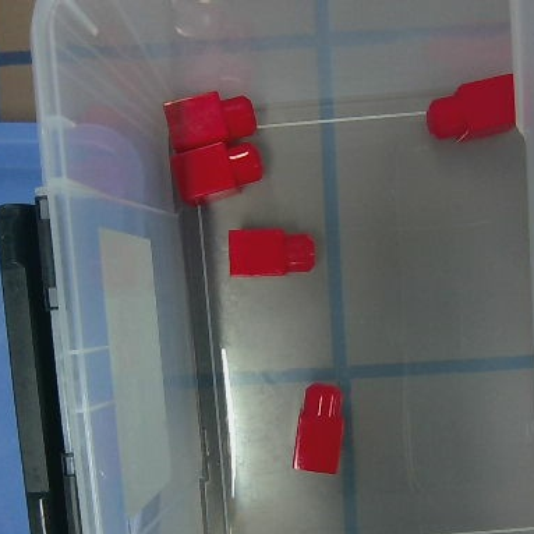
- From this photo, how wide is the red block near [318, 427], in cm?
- 3.3cm
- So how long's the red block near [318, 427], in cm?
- 6.1cm
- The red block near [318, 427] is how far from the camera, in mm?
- 437mm
